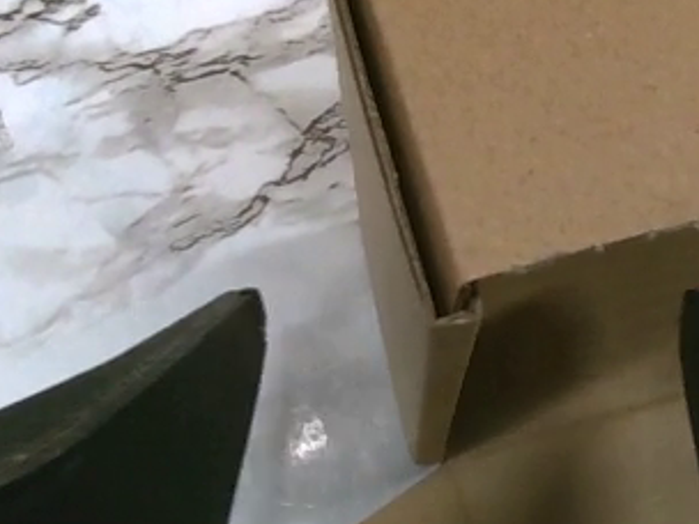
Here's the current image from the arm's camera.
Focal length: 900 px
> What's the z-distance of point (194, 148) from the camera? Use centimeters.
19.3cm.
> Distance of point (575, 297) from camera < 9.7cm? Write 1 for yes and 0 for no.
0
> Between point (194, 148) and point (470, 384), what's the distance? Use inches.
2.9in.
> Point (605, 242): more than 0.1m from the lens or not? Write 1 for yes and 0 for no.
0
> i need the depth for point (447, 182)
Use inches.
3.4in.
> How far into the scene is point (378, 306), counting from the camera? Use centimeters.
17.5cm.
